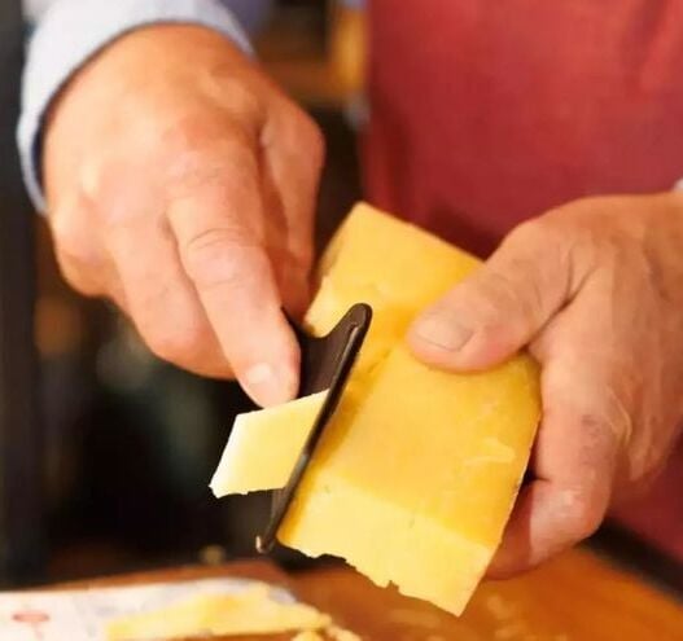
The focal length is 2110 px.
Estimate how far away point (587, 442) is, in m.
0.711
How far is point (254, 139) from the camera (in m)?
0.800
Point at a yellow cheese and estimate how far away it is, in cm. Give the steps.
Pixel: (408, 430)
Opposite edges: (389, 216), (424, 597)
Size in pixels = √((424 − 389)² + (597 − 216)²) = 383 px
Real size ≈ 12.6 cm
Depth = focal length × real size ÷ size in pixels = 2110 × 12.6 ÷ 383 = 69.4 cm
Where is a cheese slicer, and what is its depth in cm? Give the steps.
Pixel: (319, 378)
Opposite edges: (265, 552), (358, 303)
Size in pixels = √((358 − 265)² + (552 − 303)²) = 266 px
Real size ≈ 8.6 cm
Depth = focal length × real size ÷ size in pixels = 2110 × 8.6 ÷ 266 = 68.2 cm
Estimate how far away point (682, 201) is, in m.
0.787
